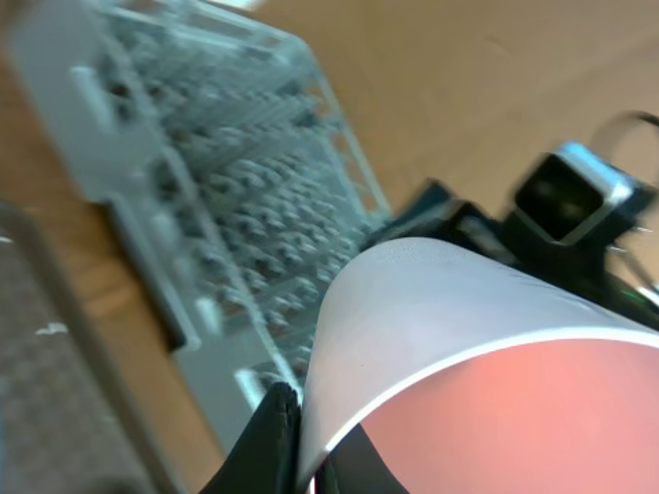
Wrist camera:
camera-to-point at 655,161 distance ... 75.4 centimetres.
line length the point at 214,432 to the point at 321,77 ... 59.6 centimetres.
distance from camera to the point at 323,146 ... 76.5 centimetres.
